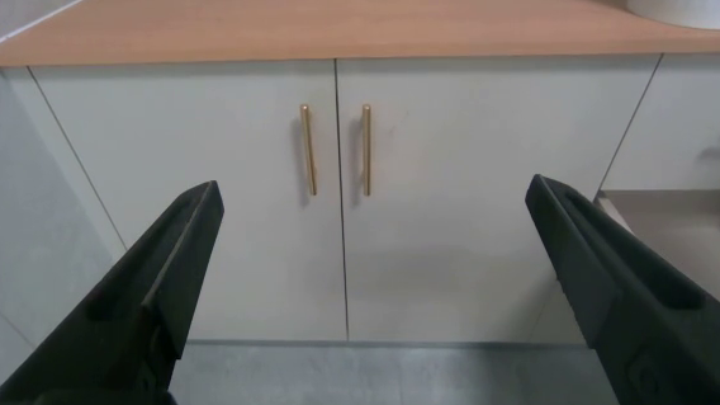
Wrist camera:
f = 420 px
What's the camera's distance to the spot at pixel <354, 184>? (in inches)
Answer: roughly 25.0 inches
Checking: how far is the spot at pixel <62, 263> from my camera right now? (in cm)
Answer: roughly 61.7 centimetres
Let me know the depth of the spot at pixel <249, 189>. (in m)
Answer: roughly 0.637 metres
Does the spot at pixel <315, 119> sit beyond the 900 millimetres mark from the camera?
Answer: nope
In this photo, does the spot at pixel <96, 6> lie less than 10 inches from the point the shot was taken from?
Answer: nope
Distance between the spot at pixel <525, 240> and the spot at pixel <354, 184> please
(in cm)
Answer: roughly 32.1 centimetres
